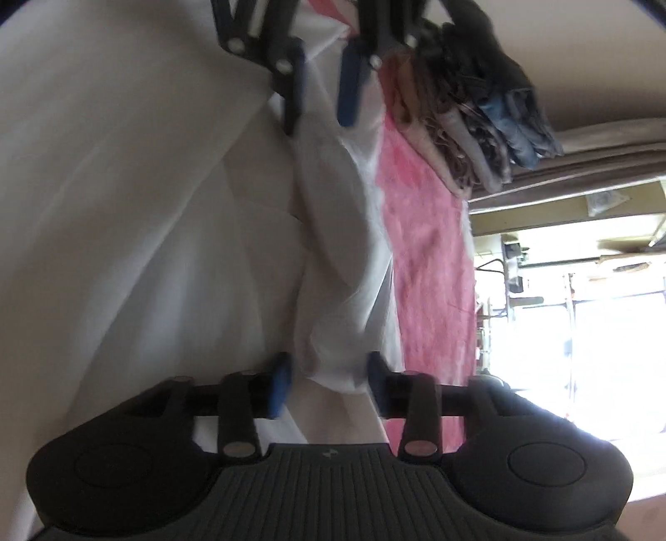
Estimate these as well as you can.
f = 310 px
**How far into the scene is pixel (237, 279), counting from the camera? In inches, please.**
5.3

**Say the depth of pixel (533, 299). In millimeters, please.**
1583

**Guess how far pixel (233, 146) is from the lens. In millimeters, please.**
136

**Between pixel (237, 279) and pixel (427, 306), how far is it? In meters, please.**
0.240

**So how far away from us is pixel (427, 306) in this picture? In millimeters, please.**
324

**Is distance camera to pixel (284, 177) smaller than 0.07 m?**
No.

